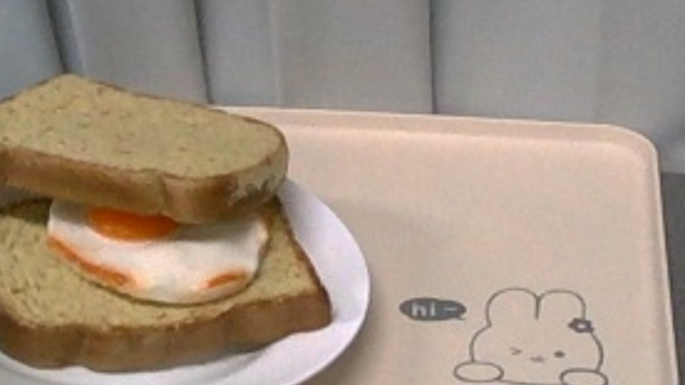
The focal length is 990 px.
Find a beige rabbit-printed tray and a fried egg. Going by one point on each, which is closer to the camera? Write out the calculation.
Beige rabbit-printed tray: at (514, 237), depth ≈ 53.2 cm
Fried egg: at (150, 257), depth ≈ 41.7 cm
Comparison: 41.7 < 53.2
Closer: fried egg
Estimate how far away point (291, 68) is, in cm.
61.2
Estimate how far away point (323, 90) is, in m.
0.620
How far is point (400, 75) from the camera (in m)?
0.610
